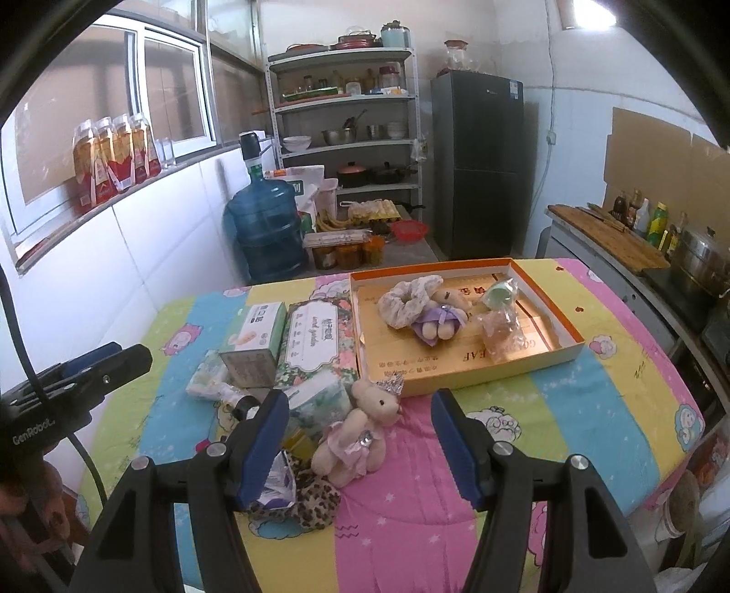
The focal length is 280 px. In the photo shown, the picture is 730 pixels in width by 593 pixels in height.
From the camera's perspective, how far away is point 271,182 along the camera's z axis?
0.93 m

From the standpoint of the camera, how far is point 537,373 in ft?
0.98

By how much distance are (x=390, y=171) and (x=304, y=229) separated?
1011mm

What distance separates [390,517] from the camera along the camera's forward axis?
0.20 m

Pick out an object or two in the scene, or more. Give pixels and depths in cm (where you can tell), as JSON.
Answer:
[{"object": "water jug", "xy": [269, 228]}, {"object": "cream scrunchie", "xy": [402, 301]}, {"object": "small purple-dressed bear", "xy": [438, 319], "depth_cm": 33.6}, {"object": "pink-dressed teddy bear", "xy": [361, 434], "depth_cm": 22.9}, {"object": "orange-rimmed tray", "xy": [479, 379], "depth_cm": 29.4}]

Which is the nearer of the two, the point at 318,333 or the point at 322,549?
the point at 322,549

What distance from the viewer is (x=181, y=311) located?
1.602ft

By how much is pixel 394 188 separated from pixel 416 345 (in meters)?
1.86

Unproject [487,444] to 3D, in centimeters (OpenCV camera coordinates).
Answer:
(4.2, 4.2, 8.0)

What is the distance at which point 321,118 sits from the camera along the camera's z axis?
1772mm

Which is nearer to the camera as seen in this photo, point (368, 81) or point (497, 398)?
point (497, 398)

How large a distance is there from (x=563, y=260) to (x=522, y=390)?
415 millimetres

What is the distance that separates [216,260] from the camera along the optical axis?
2.789ft

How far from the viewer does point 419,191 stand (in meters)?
1.89

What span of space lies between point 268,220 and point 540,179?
6.441 ft

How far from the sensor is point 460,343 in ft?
1.15

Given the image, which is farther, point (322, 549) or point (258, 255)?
point (258, 255)

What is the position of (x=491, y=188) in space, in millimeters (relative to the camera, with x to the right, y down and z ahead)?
(952, -958, 1739)
